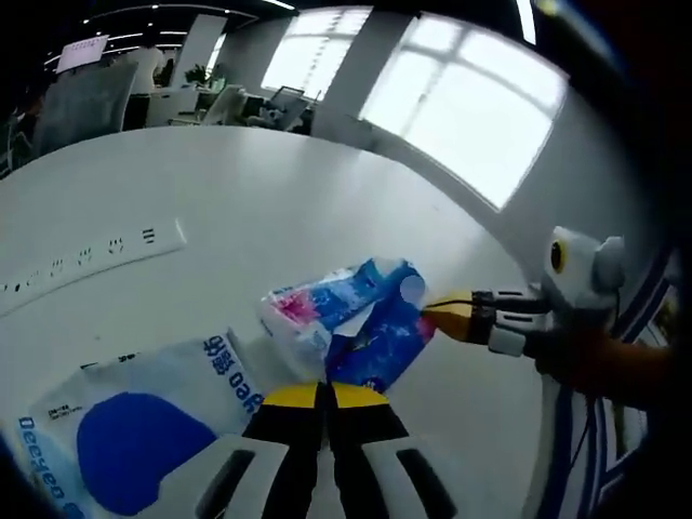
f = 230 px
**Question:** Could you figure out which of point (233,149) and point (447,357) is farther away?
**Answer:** point (233,149)

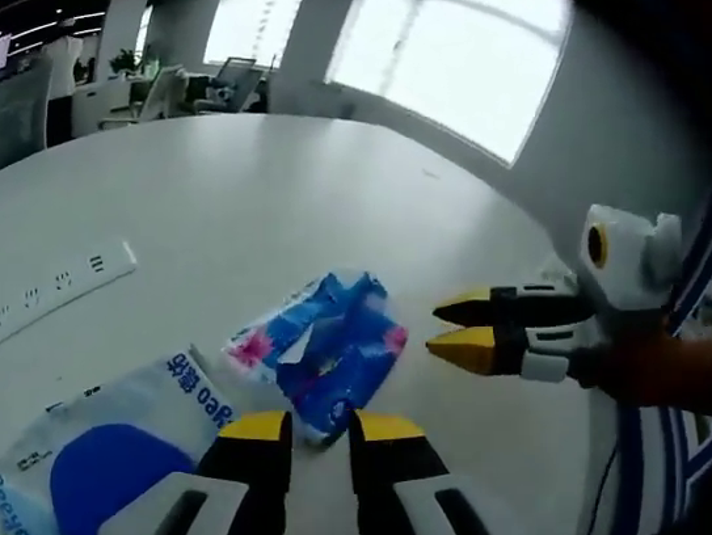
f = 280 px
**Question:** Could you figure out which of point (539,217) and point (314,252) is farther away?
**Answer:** point (539,217)

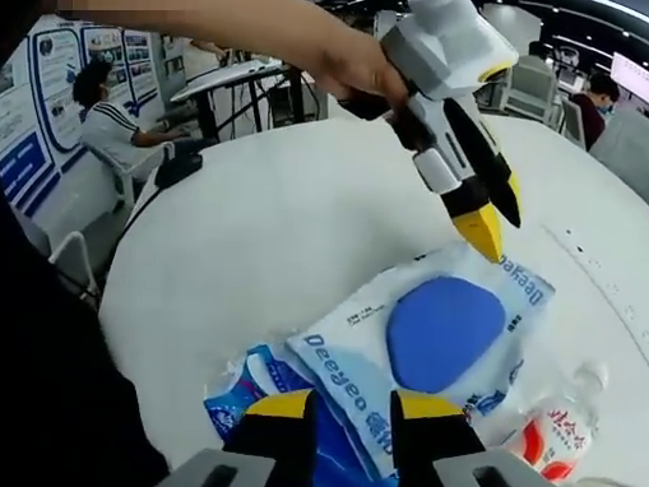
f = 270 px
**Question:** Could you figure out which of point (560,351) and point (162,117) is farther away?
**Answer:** point (162,117)

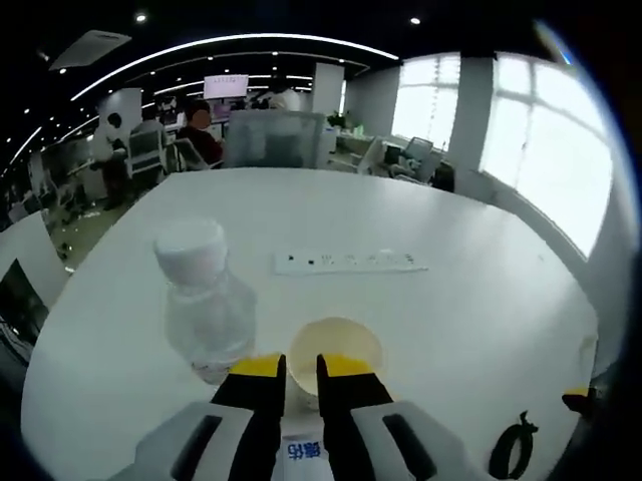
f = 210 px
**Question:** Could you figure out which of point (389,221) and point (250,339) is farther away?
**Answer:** point (389,221)

